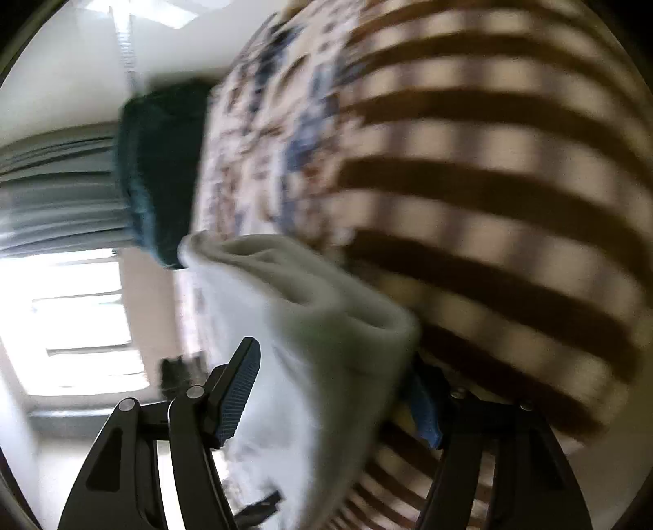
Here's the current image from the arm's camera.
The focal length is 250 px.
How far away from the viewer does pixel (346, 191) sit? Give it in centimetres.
12 centimetres.

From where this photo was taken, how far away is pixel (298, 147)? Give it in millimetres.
149 millimetres.

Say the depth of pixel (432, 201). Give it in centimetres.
8 centimetres.

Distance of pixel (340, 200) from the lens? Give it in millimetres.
121 millimetres.

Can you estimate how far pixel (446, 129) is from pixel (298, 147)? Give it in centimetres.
10 centimetres.

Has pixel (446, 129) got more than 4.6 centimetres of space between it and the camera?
Yes.

